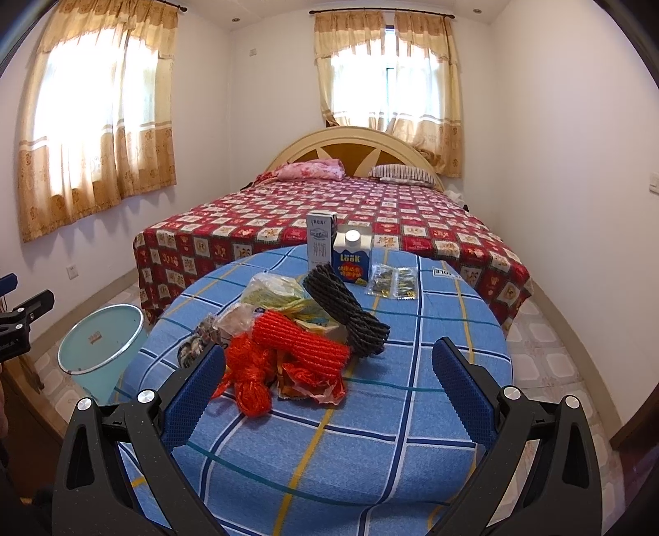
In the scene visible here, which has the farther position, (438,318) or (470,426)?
(438,318)

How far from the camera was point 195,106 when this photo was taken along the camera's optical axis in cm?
203.0

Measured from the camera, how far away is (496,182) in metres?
2.167

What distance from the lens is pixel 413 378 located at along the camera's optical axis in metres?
0.280

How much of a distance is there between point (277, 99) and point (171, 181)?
1.514 metres

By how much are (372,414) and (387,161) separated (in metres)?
2.586

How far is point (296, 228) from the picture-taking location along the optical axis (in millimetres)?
861

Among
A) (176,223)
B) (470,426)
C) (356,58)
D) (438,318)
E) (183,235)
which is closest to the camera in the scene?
(470,426)

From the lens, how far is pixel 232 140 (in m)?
2.699

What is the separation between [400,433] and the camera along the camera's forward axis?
20.6 centimetres

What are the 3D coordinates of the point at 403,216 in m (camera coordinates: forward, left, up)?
(1.042, -0.335, 0.233)

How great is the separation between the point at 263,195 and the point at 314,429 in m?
1.611

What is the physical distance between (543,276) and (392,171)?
5.179ft

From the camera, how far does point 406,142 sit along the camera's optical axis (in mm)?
2328

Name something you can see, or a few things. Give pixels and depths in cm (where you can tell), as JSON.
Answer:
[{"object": "black net roll", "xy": [346, 313]}, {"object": "blue checked cloth", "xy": [370, 412], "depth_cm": 23.7}, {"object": "red patterned cover", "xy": [329, 195]}]

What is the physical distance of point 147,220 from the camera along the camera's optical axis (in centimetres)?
181.5

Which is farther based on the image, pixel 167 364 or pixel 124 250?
pixel 124 250

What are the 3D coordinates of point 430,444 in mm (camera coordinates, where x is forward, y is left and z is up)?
(186, -100, -166)
